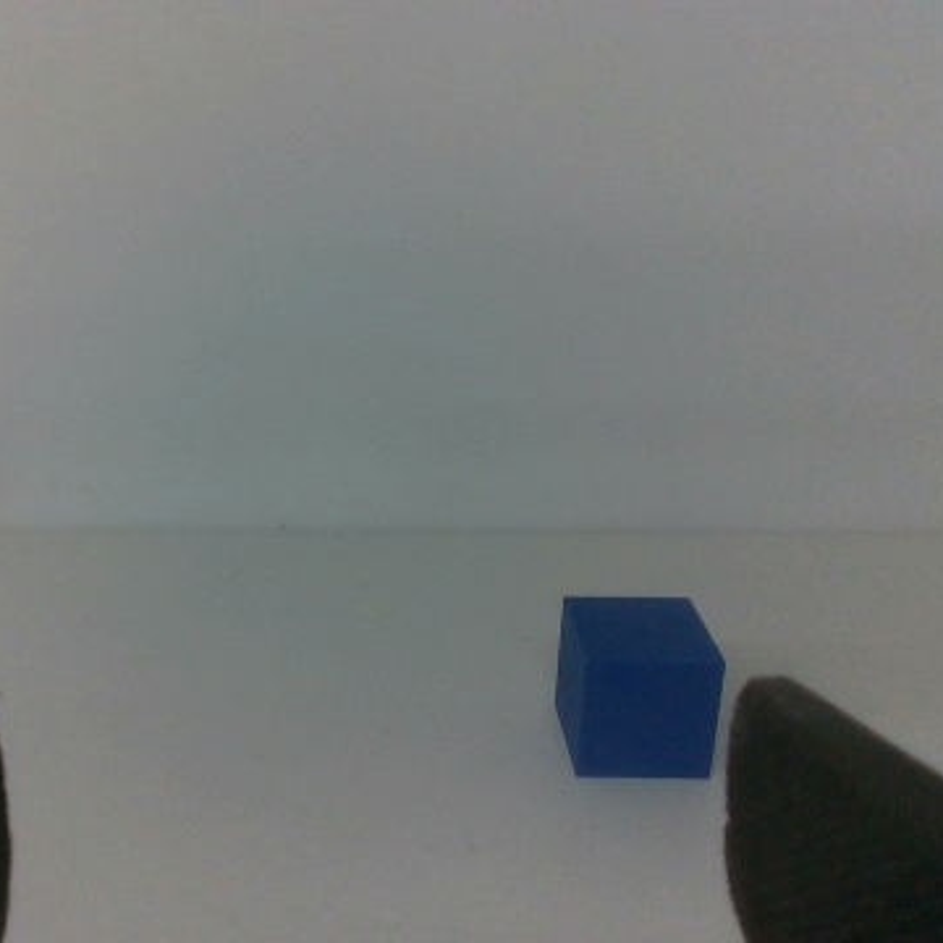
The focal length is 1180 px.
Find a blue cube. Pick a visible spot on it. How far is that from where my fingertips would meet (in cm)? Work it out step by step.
Where the fingertips would meet: at (365, 781), depth ≈ 11.9 cm
Blue cube: at (637, 684), depth ≈ 43.4 cm
Ahead = object depth − fingertip depth = 43.4 − 11.9 = 31.5 cm
Right of the fingertips ≈ 11.0 cm
Down from the fingertips ≈ 4.7 cm
Distance = √(ahead² + right² + down²) = √(31.5² + 11.0² + 4.7²) = 33.7 cm
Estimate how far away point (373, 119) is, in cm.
57.4
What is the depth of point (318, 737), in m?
0.47
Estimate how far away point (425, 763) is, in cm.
45.9
